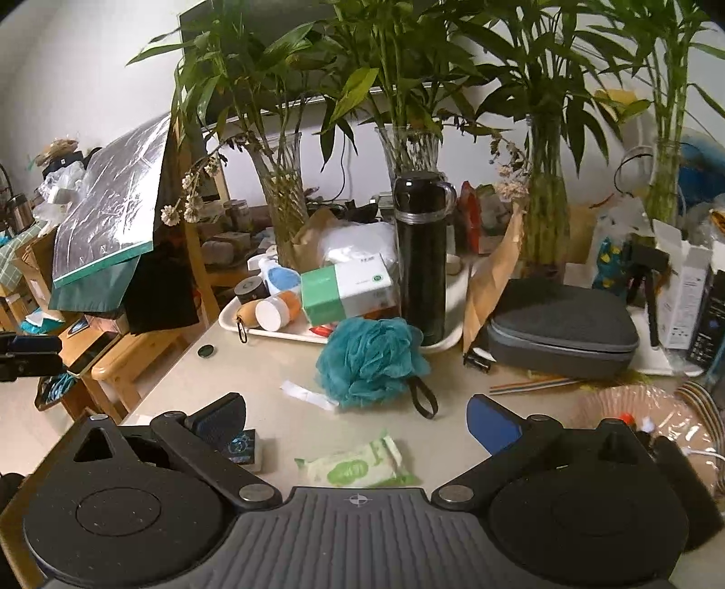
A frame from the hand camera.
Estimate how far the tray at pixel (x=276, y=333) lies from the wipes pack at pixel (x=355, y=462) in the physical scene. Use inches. 10.4
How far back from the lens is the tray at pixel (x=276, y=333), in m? 0.522
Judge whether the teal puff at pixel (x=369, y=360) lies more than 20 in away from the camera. No
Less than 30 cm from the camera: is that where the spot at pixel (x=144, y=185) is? No
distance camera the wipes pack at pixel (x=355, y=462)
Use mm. 322
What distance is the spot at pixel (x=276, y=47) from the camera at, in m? 0.374
